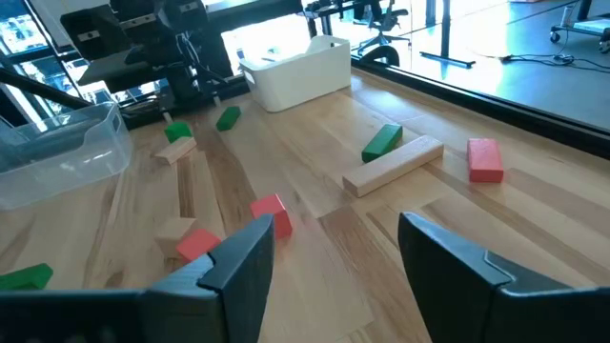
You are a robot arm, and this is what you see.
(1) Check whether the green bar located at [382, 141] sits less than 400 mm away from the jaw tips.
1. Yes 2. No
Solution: 1
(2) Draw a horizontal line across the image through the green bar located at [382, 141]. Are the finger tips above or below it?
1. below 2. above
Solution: 1
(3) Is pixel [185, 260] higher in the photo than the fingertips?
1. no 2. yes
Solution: 1
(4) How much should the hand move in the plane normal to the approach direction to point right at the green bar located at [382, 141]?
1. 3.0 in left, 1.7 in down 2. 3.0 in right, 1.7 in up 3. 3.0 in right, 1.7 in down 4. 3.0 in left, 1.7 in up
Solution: 3
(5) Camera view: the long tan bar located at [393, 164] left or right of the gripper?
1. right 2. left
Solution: 1
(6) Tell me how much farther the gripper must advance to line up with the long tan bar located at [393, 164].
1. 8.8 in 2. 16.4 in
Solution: 1
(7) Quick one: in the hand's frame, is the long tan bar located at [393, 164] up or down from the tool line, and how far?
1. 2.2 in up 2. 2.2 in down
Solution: 2
